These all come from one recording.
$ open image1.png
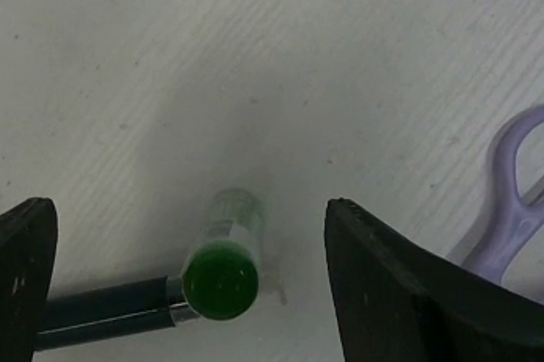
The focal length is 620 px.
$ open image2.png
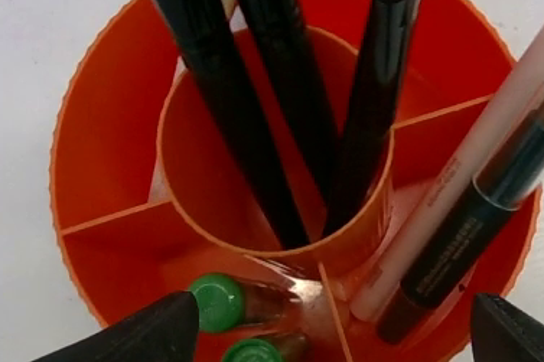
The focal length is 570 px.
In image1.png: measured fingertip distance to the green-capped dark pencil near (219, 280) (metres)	0.02
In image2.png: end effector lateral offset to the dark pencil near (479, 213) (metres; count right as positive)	+0.04
